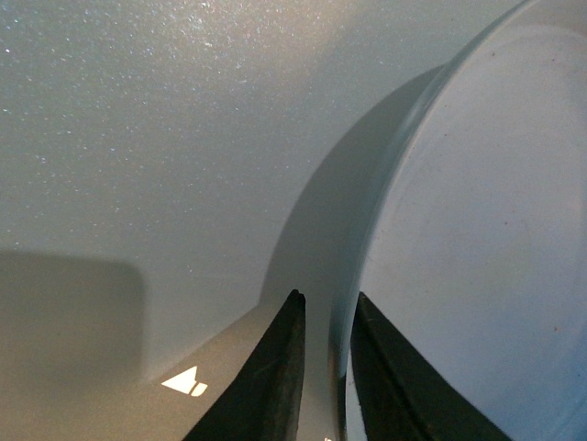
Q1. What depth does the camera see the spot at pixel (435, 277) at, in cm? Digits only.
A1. 12.3

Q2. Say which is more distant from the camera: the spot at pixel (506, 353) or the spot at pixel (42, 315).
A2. spot at pixel (506, 353)

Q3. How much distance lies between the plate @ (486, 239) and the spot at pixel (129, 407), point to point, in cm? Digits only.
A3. 12.8

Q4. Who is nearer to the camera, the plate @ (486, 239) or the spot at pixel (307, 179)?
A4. spot at pixel (307, 179)

